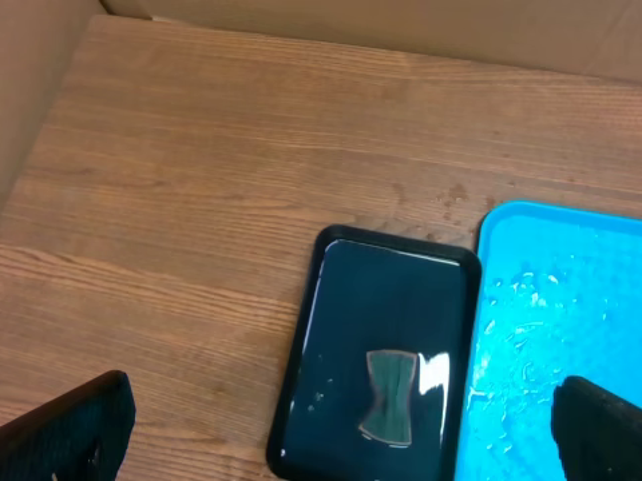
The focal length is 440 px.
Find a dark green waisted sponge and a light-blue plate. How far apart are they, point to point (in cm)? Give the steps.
Dark green waisted sponge: at (391, 365), depth ~ 46.1 cm
Light-blue plate: at (619, 298), depth ~ 48.7 cm
Difference in the image plane ~ 27.0 cm
Depth difference = 48.7 - 46.1 = 2.6 cm
Straight-line distance = sqrt(difference in the image plane**2 + depth difference**2) = sqrt(27.0**2 + 2.6**2) = 27.1 cm
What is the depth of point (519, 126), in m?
0.56
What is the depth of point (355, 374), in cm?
48.0
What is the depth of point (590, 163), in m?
0.54
